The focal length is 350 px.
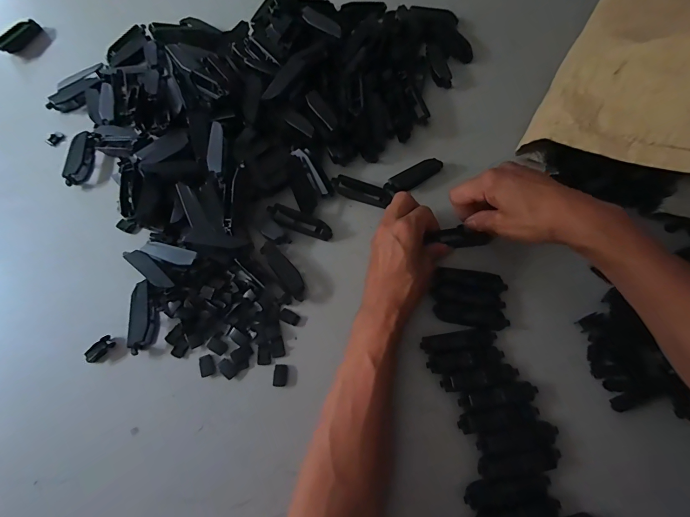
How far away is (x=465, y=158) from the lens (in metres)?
0.431

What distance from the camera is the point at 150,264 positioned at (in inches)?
14.59

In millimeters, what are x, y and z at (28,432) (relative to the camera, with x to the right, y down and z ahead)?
(-310, 170, 341)

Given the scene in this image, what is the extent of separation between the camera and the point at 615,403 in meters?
0.328

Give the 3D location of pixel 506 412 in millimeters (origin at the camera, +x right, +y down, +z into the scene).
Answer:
(148, 141, 319)

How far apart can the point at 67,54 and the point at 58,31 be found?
0.055 meters

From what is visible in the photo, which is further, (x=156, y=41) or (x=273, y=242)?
(x=156, y=41)

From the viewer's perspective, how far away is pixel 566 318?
355mm

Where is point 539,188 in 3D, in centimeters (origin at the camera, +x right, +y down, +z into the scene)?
(16.0, -5.7, 28.7)

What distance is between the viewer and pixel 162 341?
358 mm

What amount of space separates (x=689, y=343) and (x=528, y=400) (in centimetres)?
12.9

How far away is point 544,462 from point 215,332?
32.8 centimetres

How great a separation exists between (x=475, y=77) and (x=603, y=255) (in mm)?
334

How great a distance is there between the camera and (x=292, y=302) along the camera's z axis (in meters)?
0.369

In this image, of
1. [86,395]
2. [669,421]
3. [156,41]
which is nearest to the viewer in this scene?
[669,421]

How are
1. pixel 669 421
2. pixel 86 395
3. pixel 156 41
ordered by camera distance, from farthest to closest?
pixel 156 41
pixel 86 395
pixel 669 421

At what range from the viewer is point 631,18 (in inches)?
16.67

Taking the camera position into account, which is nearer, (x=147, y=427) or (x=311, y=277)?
(x=311, y=277)

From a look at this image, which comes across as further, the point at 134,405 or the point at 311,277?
the point at 134,405

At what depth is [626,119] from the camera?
0.360 meters

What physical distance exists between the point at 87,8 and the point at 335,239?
0.557 m

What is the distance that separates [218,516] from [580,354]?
1.218ft

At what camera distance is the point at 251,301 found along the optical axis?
1.204ft
